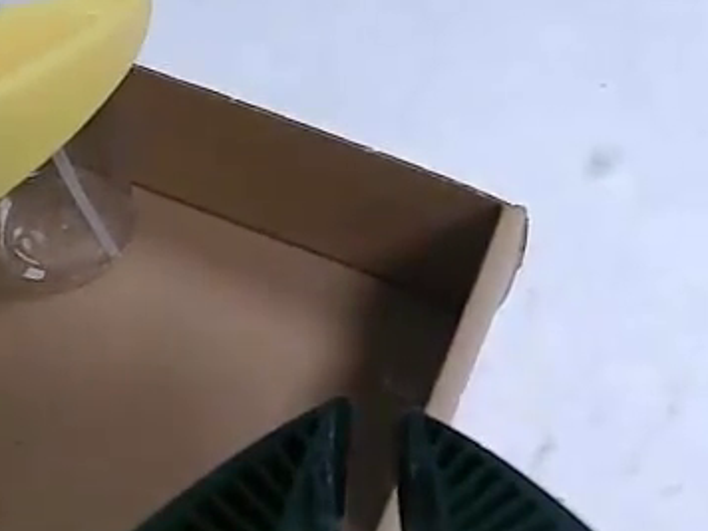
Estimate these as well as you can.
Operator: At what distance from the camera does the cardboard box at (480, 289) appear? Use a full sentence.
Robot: The camera is separated from the cardboard box at (480, 289) by 8.3 in.
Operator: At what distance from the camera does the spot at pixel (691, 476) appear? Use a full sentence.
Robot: The camera is separated from the spot at pixel (691, 476) by 9.7 in.
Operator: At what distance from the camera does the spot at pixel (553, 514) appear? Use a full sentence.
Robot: The camera is separated from the spot at pixel (553, 514) by 4.3 in.
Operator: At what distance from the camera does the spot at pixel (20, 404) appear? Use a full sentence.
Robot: The camera is separated from the spot at pixel (20, 404) by 10.0 in.
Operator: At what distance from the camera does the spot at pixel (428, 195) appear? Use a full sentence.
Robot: The camera is separated from the spot at pixel (428, 195) by 9.4 in.
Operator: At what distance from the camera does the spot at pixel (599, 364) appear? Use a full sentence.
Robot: The camera is separated from the spot at pixel (599, 364) by 10.5 in.
